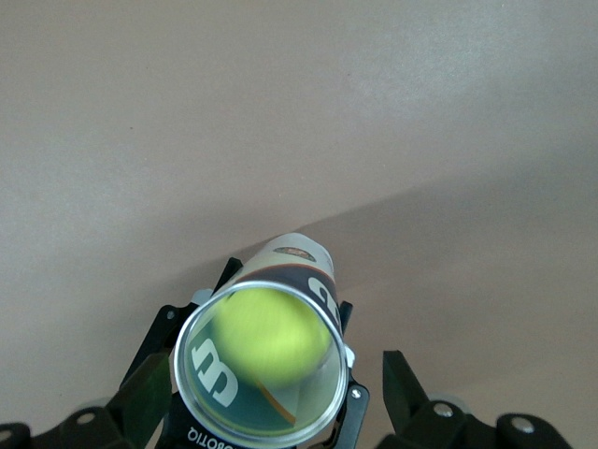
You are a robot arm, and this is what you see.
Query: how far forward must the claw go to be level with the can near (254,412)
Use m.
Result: 0.009 m
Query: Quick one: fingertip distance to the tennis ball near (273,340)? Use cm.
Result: 2.5 cm
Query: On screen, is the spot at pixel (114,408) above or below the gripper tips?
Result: below
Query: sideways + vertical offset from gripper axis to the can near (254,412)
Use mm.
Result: left: 12 mm, then down: 33 mm
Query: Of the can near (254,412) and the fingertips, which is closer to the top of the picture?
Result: the fingertips
